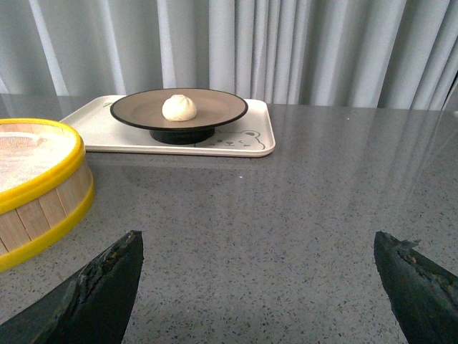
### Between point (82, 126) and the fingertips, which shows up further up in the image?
point (82, 126)

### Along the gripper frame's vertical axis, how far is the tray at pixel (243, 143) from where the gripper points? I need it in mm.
119 down

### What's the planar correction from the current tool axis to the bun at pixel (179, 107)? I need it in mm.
90 to the left, 68 down

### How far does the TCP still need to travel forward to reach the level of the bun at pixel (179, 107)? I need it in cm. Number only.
38

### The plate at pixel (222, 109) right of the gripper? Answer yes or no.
no

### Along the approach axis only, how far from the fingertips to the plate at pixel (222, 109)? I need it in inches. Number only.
17

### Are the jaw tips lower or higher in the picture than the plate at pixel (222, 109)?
lower

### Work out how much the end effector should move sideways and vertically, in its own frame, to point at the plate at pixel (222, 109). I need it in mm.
21 to the left, 86 down

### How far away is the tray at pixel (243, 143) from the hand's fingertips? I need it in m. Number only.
0.37

